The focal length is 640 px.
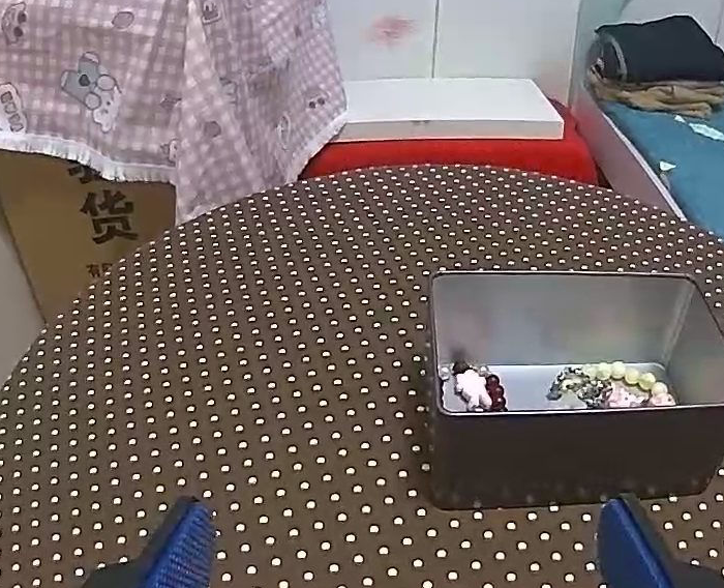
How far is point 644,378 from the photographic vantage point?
1.092 ft

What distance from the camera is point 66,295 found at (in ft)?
3.79

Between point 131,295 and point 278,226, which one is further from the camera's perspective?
point 278,226

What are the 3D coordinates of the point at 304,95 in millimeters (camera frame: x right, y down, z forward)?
(-130, -435, 1357)

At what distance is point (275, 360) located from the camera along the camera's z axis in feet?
1.22

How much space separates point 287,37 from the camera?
46.41 inches

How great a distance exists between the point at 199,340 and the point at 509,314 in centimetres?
19.0

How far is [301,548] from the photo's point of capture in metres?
0.28

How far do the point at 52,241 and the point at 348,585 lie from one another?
40.33 inches

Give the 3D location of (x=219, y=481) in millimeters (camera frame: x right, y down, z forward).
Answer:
(-72, 93, 305)

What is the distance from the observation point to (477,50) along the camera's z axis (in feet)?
5.27

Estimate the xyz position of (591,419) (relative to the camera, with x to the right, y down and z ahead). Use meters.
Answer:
(0.093, 0.051, 0.245)

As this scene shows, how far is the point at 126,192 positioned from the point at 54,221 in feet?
0.54

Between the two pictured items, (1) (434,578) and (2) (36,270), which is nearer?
(1) (434,578)

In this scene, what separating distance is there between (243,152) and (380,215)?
1.663 ft

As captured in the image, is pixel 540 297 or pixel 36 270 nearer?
pixel 540 297

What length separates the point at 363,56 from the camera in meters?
1.61

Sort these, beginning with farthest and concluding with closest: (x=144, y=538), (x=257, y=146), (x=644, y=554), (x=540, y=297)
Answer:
(x=257, y=146)
(x=540, y=297)
(x=144, y=538)
(x=644, y=554)

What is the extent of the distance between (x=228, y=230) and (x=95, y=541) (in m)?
0.27

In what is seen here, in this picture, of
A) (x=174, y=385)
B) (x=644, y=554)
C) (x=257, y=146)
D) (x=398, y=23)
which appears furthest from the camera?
(x=398, y=23)

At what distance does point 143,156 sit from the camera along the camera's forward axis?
2.949 ft

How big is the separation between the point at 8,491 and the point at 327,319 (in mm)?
218

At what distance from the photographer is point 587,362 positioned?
0.35 metres
